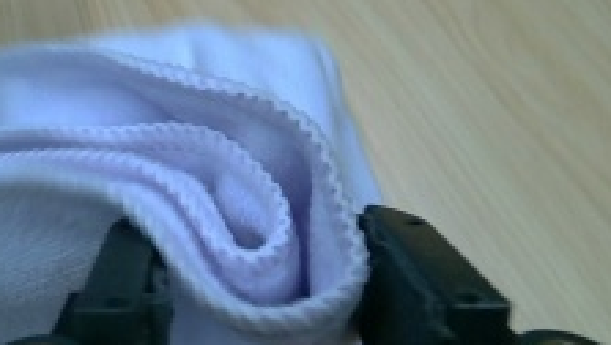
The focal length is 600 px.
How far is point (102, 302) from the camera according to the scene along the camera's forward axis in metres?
0.069

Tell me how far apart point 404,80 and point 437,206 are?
64mm

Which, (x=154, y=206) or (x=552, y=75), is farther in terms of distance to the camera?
(x=552, y=75)

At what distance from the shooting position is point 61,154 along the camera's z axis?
0.102m

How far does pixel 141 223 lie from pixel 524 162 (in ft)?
0.616

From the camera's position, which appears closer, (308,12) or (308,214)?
(308,214)

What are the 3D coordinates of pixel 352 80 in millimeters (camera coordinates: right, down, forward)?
(19, -39, 264)

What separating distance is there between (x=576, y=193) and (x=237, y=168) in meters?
0.174

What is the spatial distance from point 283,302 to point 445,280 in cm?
2.7

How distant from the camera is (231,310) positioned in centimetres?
8.5

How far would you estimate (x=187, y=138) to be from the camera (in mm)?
107

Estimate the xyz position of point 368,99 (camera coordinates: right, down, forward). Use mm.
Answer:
(25, -30, 258)

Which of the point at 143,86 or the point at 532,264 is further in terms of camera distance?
the point at 532,264

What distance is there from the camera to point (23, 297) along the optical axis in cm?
10.3

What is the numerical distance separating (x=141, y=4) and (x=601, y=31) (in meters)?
0.211

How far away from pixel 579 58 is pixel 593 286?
4.39 inches

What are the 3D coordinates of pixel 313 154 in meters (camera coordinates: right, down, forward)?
(0.001, -0.003, 0.102)

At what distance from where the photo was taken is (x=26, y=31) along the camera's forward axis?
267mm

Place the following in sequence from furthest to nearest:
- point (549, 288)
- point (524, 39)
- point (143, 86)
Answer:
point (524, 39) > point (549, 288) > point (143, 86)

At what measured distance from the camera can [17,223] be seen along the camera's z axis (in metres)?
0.096

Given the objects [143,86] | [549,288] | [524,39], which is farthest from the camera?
[524,39]

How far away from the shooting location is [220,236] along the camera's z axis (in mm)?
93

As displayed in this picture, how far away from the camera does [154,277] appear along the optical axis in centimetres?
8.1
